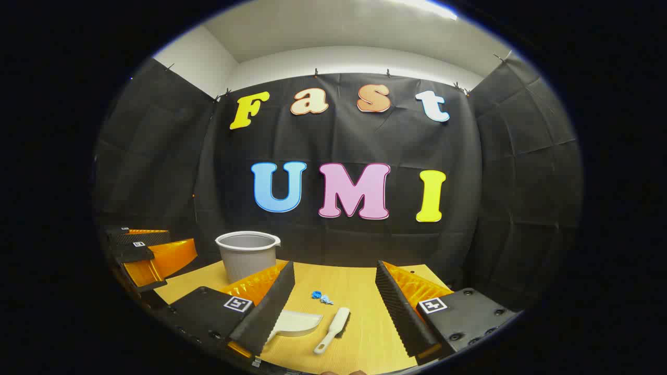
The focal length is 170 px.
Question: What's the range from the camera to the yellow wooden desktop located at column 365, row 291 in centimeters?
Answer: 55.4 centimeters

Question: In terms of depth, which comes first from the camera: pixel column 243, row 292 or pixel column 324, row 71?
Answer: pixel column 243, row 292

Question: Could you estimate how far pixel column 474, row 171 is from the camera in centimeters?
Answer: 74.3 centimeters

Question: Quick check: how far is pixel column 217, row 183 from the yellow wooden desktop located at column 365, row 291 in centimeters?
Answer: 108.4 centimeters

